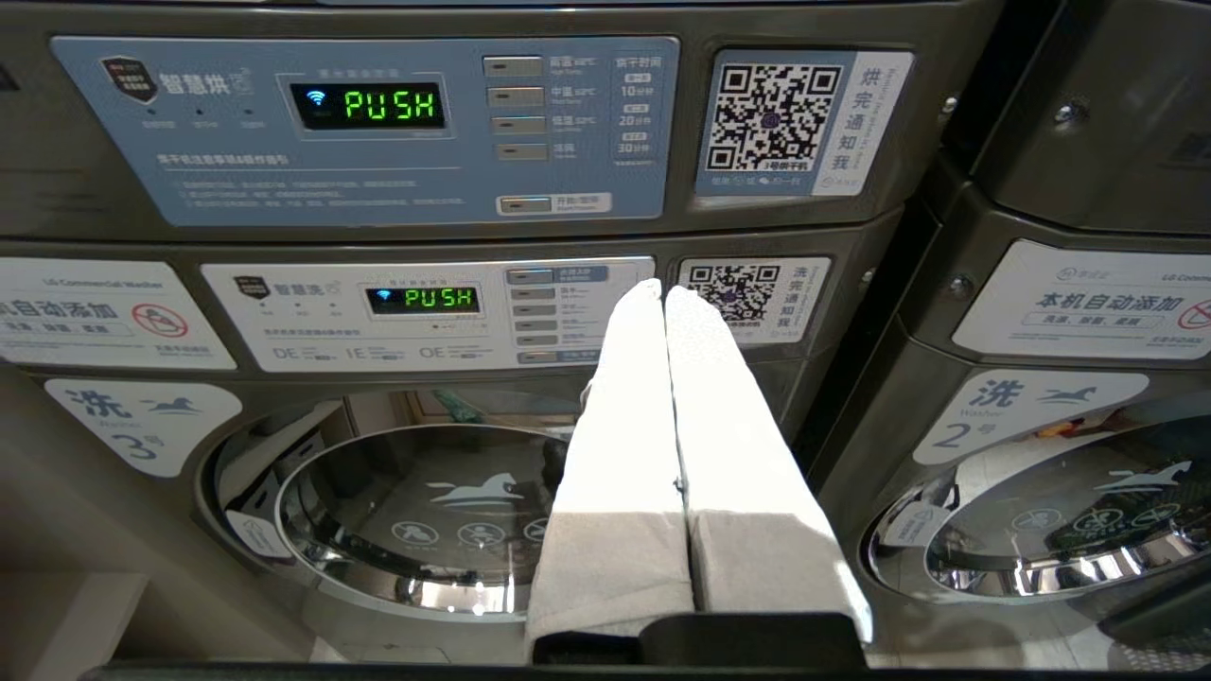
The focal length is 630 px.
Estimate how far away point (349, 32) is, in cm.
27.4
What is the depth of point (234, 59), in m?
0.281
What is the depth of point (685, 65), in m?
0.299
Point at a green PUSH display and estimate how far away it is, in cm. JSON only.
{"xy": [440, 298], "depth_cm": 40.8}
